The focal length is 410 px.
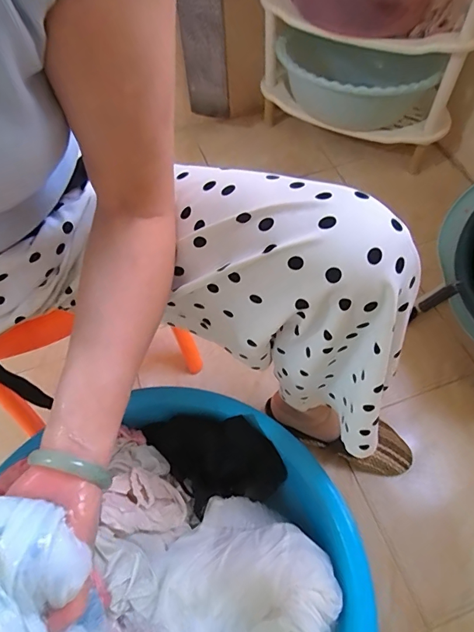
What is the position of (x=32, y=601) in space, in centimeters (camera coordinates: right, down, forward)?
(-13.4, 18.7, 27.0)

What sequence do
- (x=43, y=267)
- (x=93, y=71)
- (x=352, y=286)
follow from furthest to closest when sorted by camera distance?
(x=43, y=267) → (x=352, y=286) → (x=93, y=71)

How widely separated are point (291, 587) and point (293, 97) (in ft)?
3.33

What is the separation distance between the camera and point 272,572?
0.47 meters

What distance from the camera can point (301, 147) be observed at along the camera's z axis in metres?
1.13

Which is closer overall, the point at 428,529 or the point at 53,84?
the point at 53,84

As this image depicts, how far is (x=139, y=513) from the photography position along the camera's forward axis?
50.7cm

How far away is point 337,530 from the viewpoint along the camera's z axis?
0.49 m

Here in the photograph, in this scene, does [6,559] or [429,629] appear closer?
[6,559]

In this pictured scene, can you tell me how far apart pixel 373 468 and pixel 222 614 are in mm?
313

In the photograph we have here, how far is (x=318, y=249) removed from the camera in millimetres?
302

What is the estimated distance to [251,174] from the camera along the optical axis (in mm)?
358

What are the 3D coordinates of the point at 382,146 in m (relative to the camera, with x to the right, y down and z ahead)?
(0.366, -0.427, 1.039)

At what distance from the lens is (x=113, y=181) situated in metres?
0.30

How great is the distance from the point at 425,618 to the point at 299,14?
1097 mm

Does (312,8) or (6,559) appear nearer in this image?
(6,559)

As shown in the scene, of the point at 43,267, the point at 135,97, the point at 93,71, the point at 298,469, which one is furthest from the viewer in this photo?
the point at 298,469

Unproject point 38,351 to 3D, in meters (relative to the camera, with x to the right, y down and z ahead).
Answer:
(-0.389, 0.070, 0.807)

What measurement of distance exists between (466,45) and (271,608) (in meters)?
0.95

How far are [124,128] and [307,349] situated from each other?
24.9 centimetres

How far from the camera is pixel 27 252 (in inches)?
15.10

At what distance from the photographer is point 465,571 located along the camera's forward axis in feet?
1.95

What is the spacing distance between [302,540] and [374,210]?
1.289ft
